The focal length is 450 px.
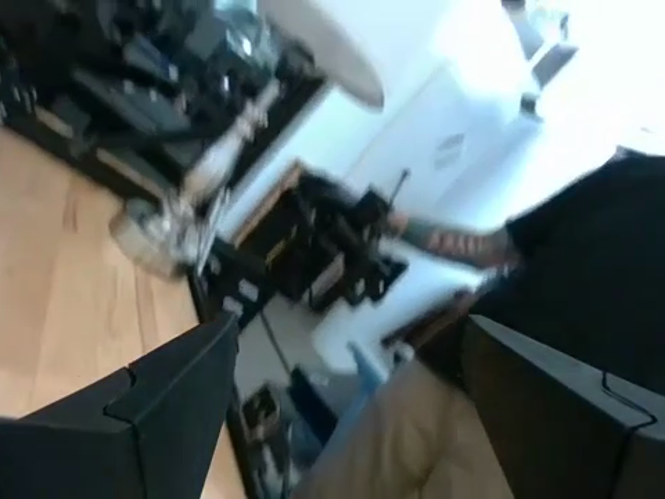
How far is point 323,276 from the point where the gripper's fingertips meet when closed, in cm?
80.5

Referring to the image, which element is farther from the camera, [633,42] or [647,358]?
[633,42]

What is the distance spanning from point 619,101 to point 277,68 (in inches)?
128.64

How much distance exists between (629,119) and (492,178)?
914 millimetres

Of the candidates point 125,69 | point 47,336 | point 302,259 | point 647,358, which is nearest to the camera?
point 47,336

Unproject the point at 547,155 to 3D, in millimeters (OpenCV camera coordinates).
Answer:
(1564, -682, 3358)

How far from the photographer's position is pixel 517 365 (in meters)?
0.084

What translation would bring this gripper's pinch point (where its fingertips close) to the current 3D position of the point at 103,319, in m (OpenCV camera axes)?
(-0.228, 0.048, 0.314)

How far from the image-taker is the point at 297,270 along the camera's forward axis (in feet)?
3.185

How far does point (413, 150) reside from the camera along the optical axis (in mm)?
3414

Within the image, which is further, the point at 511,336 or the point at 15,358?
the point at 15,358

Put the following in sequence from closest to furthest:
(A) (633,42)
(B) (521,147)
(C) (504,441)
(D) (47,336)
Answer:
(C) (504,441) → (D) (47,336) → (A) (633,42) → (B) (521,147)

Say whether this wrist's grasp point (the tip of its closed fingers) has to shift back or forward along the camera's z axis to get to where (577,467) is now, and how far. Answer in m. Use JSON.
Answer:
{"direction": "back", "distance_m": 0.041}

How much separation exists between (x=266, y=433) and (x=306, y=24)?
453 millimetres

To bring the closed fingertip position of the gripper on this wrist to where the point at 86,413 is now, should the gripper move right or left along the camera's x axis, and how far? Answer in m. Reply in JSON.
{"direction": "left", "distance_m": 0.036}

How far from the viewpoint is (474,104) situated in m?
3.388

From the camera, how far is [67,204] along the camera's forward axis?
1.824ft

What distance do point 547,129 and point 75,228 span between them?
3.553 m

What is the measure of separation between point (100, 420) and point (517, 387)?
2.74 inches

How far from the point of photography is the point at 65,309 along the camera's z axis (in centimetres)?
39.2

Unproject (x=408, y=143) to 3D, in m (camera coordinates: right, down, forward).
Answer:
(0.555, -0.788, 3.380)

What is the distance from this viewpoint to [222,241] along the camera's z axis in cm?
88.0

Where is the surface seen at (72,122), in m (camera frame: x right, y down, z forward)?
(-0.536, -0.262, 0.890)

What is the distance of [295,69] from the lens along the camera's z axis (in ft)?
1.975

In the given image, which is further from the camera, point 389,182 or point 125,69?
point 389,182

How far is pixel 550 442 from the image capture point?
0.075m

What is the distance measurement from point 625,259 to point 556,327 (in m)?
0.138
